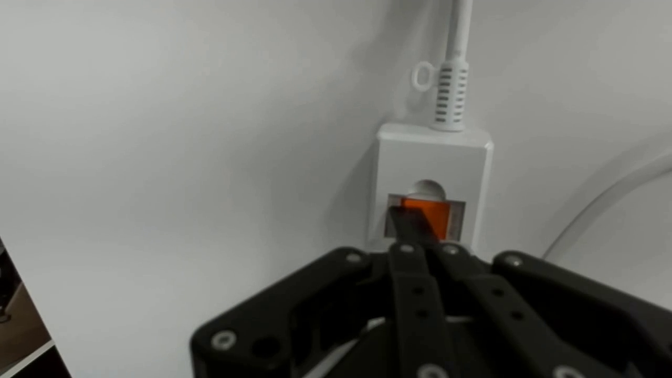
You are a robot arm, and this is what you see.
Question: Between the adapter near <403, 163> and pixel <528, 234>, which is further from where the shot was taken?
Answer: It's pixel <528, 234>.

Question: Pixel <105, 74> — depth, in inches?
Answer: Around 8.9 in.

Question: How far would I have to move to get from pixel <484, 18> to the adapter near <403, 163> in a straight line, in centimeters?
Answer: The distance is about 7.6 cm.

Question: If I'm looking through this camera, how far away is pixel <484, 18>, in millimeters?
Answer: Roughly 173 mm.

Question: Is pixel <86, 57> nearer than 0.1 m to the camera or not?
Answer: Nope

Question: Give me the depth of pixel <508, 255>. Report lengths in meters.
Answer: Its depth is about 0.123 m.

